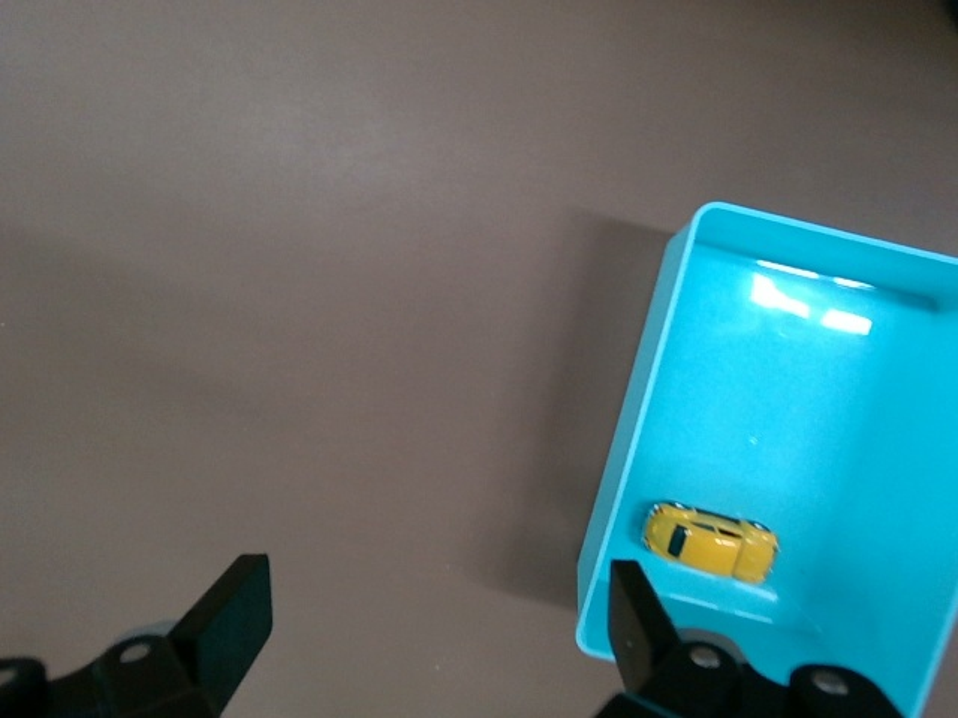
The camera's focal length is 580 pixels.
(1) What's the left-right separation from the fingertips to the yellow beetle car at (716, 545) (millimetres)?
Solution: Probably 198 mm right.
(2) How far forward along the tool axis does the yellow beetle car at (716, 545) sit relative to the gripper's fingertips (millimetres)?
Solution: About 279 mm along the axis.
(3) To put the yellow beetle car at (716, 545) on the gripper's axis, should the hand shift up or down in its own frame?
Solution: Shift down.
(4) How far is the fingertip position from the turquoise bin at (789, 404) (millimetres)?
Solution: Distance is 404 mm.
